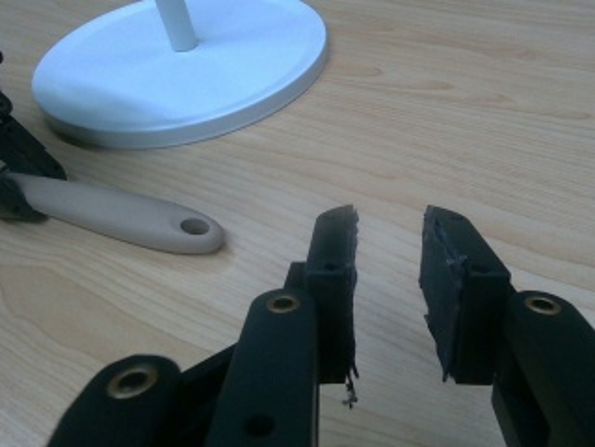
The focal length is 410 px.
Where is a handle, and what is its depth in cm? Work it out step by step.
Location: (151, 222)
Opposite edges: (107, 236), (118, 190)
Size in pixels = sqrt((118 - 107)**2 + (236 - 190)**2) = 47 px
Real size ~ 2.2 cm
Distance = focal length * real size / size in pixels = 410 * 2.2 / 47 = 19.2 cm
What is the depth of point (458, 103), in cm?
25.2
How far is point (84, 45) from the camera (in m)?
0.307
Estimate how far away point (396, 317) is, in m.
0.162
